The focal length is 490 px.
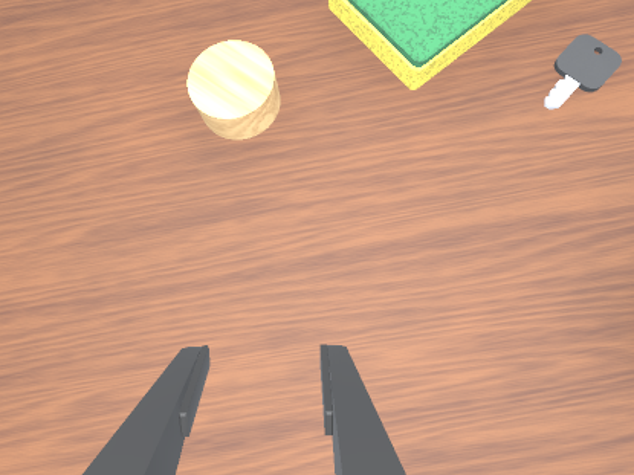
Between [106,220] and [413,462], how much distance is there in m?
0.174

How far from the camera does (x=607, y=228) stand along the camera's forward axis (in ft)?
0.717

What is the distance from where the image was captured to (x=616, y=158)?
22.6 centimetres

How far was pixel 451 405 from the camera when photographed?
20.5 cm

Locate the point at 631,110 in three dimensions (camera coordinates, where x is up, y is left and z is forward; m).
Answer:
(0.058, -0.145, 0.231)

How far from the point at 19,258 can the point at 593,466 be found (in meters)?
0.265

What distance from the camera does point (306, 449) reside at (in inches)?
8.02

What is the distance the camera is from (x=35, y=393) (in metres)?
0.216

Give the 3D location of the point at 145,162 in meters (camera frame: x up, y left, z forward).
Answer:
(0.037, 0.085, 0.240)

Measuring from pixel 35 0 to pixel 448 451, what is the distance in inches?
12.21

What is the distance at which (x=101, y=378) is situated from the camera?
0.216 metres

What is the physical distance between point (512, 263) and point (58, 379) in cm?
20.7

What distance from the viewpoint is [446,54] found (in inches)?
8.97

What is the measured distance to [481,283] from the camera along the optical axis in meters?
0.216
